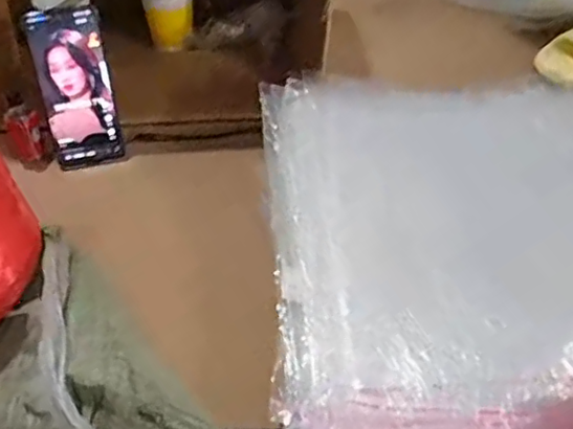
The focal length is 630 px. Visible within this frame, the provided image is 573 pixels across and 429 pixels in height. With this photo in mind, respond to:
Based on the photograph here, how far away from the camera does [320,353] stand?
0.489 meters

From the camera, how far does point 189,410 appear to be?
48.1 centimetres

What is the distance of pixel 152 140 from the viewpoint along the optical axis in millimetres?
755

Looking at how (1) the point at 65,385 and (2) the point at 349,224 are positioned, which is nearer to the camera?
(1) the point at 65,385

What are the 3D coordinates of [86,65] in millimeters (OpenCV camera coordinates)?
(-215, -157, 674)

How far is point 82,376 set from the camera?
1.549 ft

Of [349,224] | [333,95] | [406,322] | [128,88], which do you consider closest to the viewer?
[406,322]

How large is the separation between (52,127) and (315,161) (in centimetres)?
29.7

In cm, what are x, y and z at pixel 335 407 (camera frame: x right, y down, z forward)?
(3.5, 14.3, 46.2)

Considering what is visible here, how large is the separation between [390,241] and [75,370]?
11.30 inches

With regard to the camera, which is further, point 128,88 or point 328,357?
point 128,88

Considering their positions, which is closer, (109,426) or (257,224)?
(109,426)

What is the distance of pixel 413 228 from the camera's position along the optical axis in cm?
57.6

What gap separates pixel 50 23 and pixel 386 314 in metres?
0.449

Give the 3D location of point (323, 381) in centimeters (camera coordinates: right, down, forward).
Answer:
(2.7, 12.7, 47.5)

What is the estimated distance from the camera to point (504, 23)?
94.7cm

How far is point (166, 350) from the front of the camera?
0.617 metres

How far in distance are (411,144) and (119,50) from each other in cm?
44.6

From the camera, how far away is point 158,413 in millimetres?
474

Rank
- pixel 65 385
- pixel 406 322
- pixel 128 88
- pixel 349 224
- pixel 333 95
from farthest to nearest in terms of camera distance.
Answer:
pixel 128 88 → pixel 333 95 → pixel 349 224 → pixel 406 322 → pixel 65 385

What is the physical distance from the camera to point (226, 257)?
2.053 ft

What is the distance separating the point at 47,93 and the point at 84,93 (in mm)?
39

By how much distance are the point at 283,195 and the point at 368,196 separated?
79 millimetres
